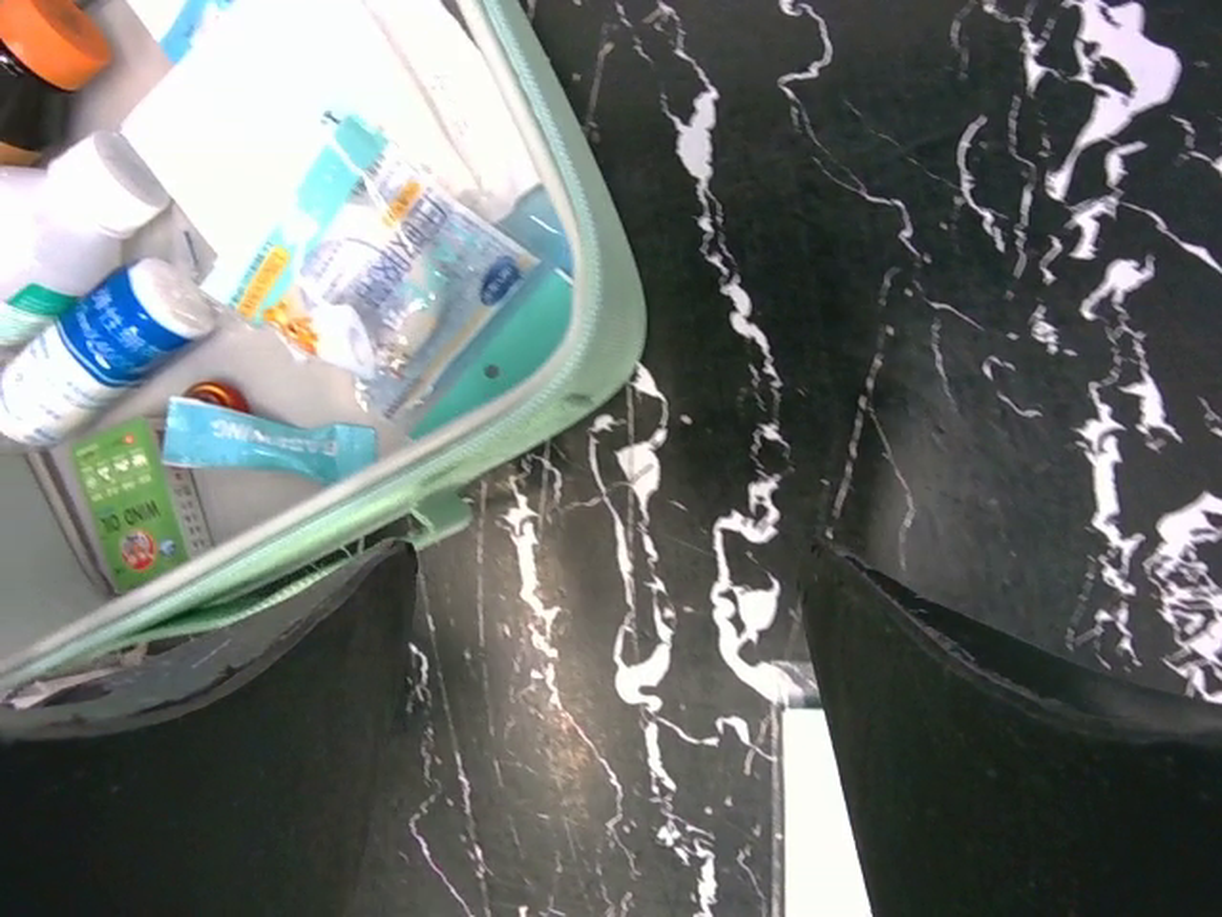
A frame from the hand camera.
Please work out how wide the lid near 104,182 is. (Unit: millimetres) 27
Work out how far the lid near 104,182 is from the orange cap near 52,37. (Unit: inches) 1.9
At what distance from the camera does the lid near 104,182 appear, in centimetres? 23.8
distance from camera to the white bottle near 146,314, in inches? 9.7
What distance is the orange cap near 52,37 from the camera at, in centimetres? 23.8
